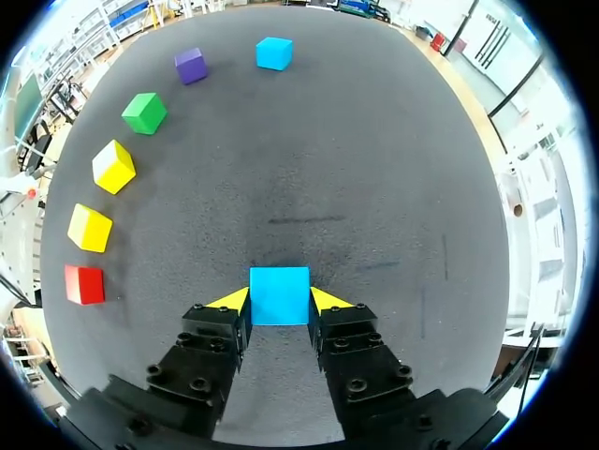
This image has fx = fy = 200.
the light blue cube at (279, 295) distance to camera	9.1cm.
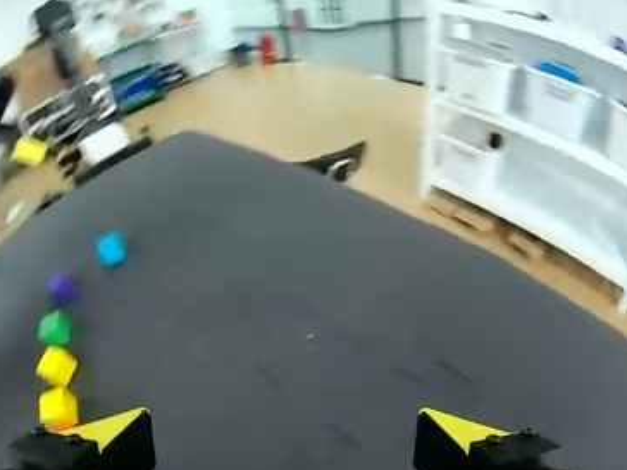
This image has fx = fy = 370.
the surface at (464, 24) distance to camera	151.9cm.
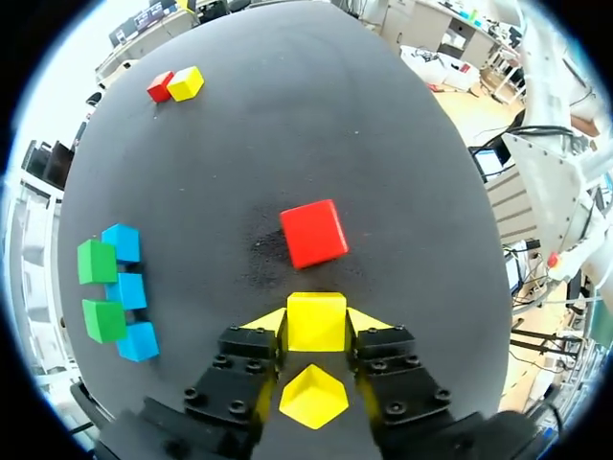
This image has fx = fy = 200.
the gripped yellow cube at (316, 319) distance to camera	9.5cm.
